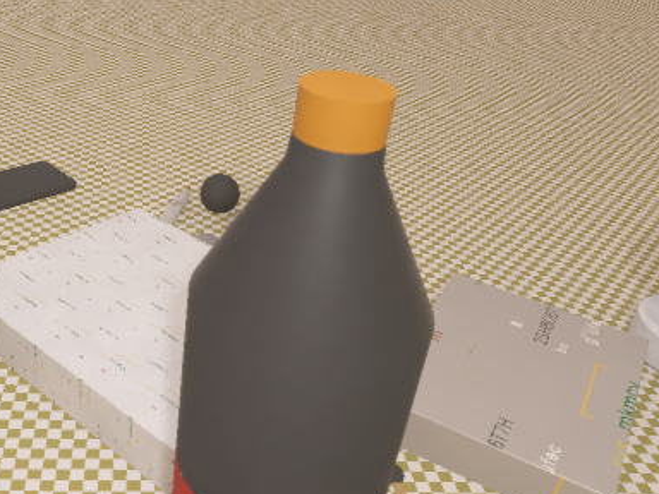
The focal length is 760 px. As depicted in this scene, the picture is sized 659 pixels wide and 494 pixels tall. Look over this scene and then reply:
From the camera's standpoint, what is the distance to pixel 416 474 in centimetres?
53.6

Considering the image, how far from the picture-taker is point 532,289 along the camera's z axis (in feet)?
2.565

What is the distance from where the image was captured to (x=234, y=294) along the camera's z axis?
0.247 m

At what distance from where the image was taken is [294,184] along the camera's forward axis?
0.241 metres

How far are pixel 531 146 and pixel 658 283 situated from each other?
13.67 inches

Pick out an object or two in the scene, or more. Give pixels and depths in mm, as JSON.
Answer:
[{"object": "ball", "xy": [220, 192], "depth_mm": 789}, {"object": "bottle", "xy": [294, 395], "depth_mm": 244}]

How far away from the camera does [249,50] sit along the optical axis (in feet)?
4.477

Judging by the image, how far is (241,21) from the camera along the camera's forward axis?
153.6 centimetres

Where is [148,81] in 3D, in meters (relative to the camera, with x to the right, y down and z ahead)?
(-0.280, -0.256, 1.153)

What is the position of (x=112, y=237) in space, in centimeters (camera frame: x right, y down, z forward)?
(-19.2, -0.9, 65.6)

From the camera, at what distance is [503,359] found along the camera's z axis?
609 millimetres

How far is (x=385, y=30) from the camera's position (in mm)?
1611
